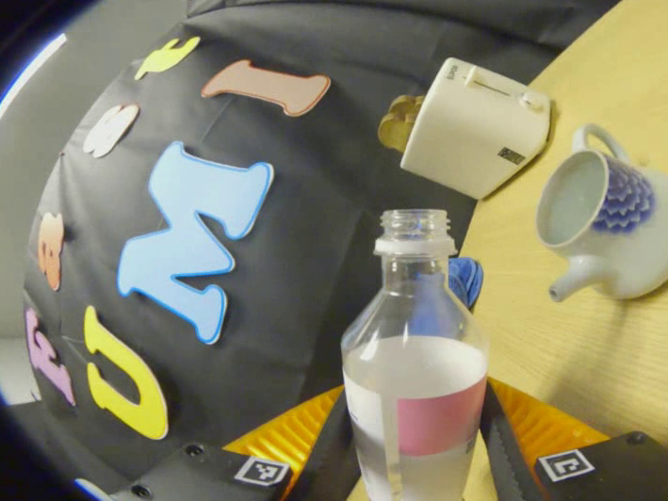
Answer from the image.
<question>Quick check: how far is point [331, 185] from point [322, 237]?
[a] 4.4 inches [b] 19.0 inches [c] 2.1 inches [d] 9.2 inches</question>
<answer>[a] 4.4 inches</answer>
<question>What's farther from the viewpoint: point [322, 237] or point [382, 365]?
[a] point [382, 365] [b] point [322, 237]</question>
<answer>[b] point [322, 237]</answer>
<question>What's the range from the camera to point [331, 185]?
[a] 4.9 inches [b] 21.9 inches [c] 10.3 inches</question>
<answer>[b] 21.9 inches</answer>
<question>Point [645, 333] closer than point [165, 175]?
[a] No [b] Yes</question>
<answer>[b] Yes</answer>
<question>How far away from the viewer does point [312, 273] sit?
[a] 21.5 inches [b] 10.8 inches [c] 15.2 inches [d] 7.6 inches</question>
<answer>[a] 21.5 inches</answer>
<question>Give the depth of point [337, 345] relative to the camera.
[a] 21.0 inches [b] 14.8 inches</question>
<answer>[a] 21.0 inches</answer>
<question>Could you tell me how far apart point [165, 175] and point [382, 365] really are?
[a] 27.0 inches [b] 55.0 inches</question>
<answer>[a] 27.0 inches</answer>
